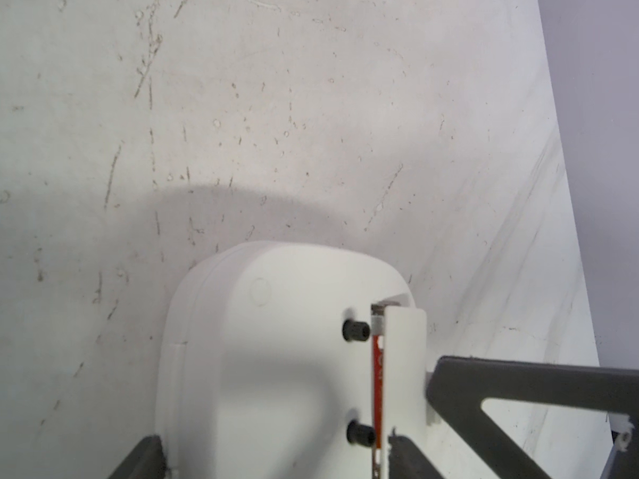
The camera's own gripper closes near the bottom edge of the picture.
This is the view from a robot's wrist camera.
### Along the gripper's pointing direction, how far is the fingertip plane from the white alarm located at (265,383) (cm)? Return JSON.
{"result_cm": 0.8}

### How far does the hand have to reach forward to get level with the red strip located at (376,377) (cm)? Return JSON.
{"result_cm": 2.8}

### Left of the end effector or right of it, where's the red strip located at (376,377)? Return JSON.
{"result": "right"}

